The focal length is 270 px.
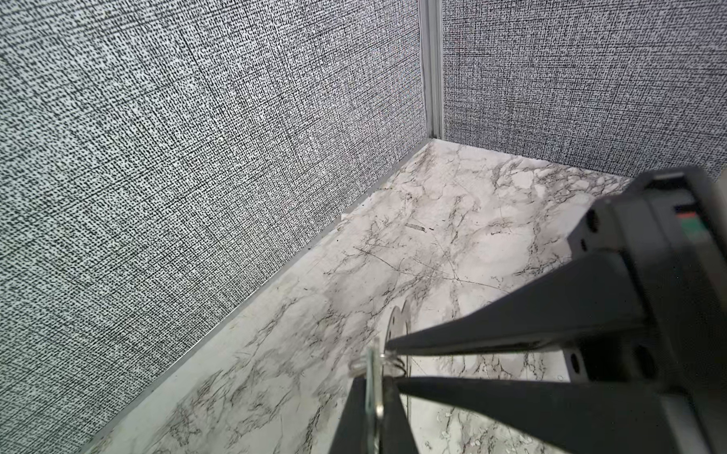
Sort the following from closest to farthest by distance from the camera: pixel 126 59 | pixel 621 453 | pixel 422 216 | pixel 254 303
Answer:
pixel 621 453 < pixel 126 59 < pixel 254 303 < pixel 422 216

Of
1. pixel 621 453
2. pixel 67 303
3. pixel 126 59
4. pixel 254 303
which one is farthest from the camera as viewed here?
pixel 254 303

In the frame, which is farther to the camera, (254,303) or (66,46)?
(254,303)

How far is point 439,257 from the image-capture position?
1.484 feet

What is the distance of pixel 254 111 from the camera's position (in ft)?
1.433

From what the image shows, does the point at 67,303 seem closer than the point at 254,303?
Yes

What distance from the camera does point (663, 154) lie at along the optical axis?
0.487 metres

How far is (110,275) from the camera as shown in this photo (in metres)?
0.367

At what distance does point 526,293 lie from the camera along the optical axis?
0.083m

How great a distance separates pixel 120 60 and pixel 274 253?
32.5 centimetres

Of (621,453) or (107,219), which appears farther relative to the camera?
(107,219)

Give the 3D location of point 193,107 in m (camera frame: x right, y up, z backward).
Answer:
(-0.230, 0.150, -0.378)

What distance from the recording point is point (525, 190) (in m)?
0.519

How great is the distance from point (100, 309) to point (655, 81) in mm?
909

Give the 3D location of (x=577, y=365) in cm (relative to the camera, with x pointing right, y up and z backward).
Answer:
(8.9, -5.4, -10.9)

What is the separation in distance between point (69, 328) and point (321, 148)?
442 mm

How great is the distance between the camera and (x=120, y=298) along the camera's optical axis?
382 millimetres

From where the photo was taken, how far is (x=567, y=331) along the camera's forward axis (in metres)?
0.074

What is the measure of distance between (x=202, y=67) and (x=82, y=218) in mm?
227

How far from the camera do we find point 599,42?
0.470 m

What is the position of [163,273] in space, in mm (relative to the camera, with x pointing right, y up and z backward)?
(-299, -67, -412)

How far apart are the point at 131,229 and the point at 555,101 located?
771 mm

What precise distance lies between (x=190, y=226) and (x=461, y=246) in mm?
435
